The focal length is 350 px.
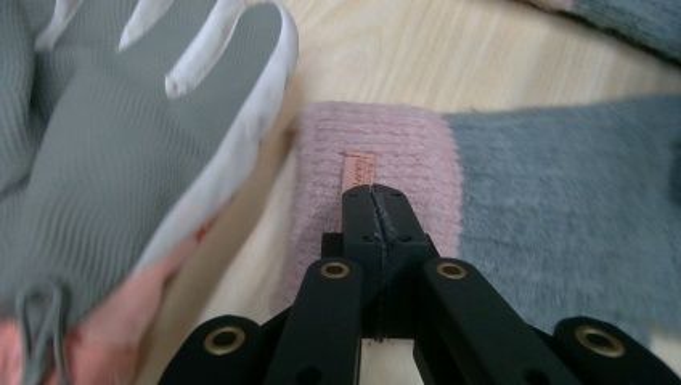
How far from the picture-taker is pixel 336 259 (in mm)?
76

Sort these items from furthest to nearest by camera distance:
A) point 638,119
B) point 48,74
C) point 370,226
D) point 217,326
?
point 638,119, point 48,74, point 370,226, point 217,326

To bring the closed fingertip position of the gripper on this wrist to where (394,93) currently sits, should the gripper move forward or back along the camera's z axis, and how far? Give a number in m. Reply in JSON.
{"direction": "forward", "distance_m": 0.033}

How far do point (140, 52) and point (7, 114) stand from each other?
0.042 metres

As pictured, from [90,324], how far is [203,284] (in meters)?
0.036

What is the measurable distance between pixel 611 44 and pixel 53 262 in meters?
0.223

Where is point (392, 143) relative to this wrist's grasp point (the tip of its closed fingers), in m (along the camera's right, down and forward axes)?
(0.008, -0.024, 0.002)

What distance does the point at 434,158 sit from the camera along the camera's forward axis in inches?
4.44

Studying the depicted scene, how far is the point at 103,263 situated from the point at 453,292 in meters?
0.086

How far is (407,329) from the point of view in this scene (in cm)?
8.0

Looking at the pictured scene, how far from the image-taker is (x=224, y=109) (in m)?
0.114

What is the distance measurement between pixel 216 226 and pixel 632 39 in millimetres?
195

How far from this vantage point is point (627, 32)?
0.497 feet

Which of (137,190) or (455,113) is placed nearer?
(137,190)

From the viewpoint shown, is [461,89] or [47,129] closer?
[47,129]

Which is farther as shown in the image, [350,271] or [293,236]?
[293,236]

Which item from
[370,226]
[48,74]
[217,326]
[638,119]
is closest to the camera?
[217,326]

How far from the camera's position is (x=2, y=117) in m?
0.094

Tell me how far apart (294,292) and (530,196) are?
8.9 centimetres

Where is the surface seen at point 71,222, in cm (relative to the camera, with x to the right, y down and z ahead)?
(-6.9, 0.8, 8.9)

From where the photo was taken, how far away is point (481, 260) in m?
0.106

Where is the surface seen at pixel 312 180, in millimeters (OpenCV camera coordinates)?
(-9, -4, 113)

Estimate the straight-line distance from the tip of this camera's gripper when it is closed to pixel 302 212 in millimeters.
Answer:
22

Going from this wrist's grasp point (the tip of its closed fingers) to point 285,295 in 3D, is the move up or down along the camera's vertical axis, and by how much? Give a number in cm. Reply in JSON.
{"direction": "down", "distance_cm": 2.7}

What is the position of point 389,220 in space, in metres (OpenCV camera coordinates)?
(0.012, 0.007, 0.086)

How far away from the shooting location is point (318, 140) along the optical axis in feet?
0.386

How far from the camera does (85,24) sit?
123 millimetres
